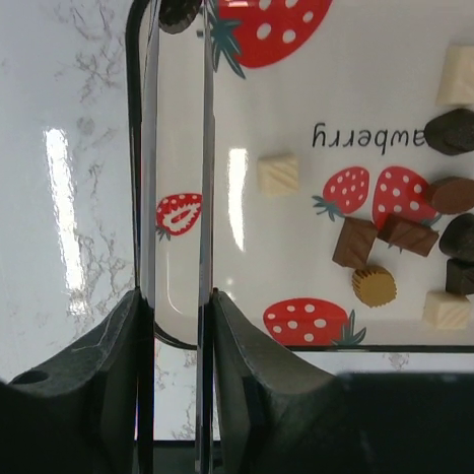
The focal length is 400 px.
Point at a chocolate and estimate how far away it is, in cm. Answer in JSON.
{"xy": [459, 131], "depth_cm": 25.5}
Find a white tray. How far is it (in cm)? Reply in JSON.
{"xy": [366, 71], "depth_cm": 25.9}
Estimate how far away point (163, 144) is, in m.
0.277
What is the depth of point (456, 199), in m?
0.268
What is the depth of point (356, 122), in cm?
27.0
